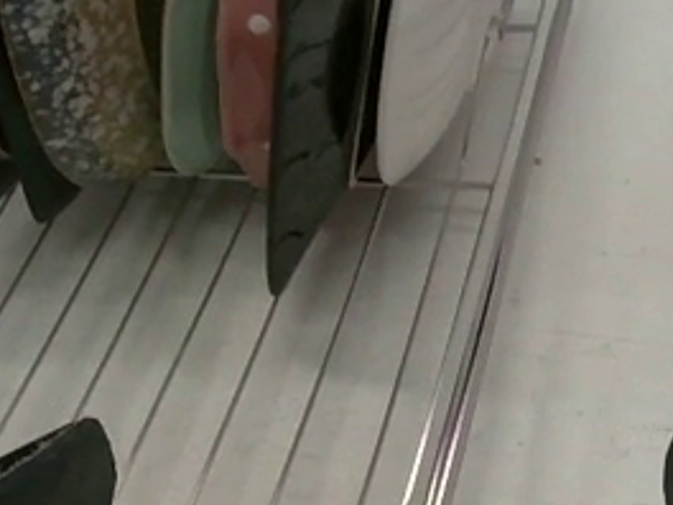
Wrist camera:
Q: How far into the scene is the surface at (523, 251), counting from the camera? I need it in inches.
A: 16.6
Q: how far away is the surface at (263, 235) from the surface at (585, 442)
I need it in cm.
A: 18.3
